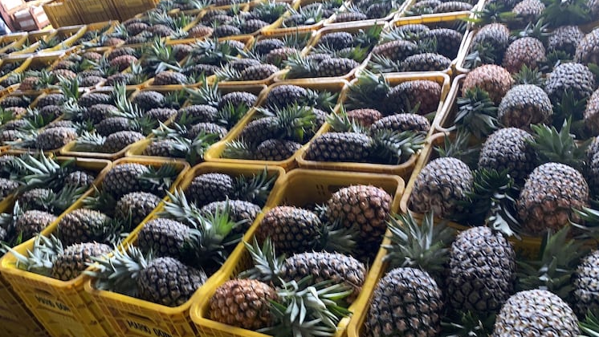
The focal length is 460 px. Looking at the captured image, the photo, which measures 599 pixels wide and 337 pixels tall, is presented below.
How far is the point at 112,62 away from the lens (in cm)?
392

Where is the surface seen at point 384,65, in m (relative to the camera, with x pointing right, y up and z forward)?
(0.50, 0.61, 2.75)

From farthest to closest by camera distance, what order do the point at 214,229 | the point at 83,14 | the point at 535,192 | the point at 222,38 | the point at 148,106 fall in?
the point at 83,14
the point at 222,38
the point at 148,106
the point at 214,229
the point at 535,192

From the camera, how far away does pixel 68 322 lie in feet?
6.45

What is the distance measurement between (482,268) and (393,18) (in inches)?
96.3

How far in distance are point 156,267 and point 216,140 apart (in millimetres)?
1026

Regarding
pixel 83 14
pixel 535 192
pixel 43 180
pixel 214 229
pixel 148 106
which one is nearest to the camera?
pixel 535 192

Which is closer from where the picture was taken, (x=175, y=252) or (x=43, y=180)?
(x=175, y=252)

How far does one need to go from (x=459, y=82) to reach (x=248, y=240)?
4.43 feet

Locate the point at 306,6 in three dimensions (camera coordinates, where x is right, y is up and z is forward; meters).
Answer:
(0.06, 1.44, 4.10)

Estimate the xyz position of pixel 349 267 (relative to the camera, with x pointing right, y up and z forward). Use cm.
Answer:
(17, -33, 155)

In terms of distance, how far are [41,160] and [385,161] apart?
1.94m

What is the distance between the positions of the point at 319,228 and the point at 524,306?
784 millimetres

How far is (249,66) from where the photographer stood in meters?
3.19

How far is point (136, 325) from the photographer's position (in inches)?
66.8

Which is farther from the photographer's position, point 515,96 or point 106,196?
point 106,196

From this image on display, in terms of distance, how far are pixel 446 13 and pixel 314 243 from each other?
2.11 meters

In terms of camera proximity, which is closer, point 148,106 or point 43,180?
point 43,180

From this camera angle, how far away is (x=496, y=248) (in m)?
1.35

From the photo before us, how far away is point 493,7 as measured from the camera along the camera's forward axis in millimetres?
2757

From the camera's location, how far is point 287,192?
203cm

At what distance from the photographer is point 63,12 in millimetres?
5548

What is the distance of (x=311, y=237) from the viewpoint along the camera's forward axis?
1753 mm
